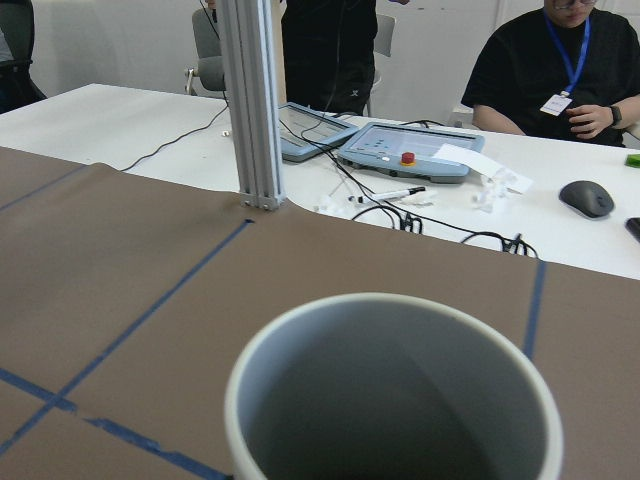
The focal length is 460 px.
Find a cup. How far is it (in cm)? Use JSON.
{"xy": [361, 385], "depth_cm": 15.0}
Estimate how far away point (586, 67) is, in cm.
139.9
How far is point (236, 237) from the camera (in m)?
0.652
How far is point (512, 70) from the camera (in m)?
1.452
